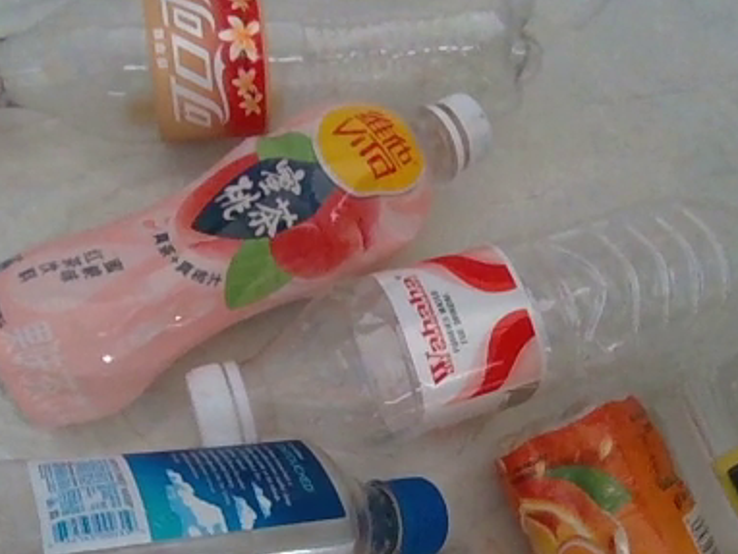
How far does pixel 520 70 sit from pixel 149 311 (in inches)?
7.74

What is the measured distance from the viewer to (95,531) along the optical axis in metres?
0.197

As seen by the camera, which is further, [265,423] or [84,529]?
[265,423]

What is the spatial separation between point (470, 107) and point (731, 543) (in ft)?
0.661

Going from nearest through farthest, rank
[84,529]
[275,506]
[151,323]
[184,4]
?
1. [84,529]
2. [275,506]
3. [151,323]
4. [184,4]

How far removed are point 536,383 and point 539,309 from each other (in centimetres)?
2.6

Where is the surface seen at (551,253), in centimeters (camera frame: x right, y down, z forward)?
(6.7, -0.8, 28.5)

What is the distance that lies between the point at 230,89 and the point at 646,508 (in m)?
0.215

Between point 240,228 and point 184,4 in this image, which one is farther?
point 184,4

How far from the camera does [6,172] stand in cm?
32.1

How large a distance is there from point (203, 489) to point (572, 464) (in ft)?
0.408

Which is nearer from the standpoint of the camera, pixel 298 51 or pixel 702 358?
pixel 298 51

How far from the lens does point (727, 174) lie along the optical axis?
388mm

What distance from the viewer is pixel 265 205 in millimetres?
264

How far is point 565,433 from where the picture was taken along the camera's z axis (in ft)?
0.848

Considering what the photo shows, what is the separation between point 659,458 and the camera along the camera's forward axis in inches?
10.18

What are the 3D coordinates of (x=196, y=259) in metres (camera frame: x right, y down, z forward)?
(-0.059, -0.006, 0.258)

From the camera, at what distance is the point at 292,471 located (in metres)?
0.239

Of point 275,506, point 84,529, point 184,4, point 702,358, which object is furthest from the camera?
point 702,358

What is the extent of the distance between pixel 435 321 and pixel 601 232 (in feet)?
0.265

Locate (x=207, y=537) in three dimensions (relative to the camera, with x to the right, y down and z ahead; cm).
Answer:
(-4.6, 7.4, 20.9)

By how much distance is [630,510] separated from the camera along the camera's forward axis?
0.813 feet

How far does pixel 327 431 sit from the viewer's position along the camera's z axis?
0.261 metres
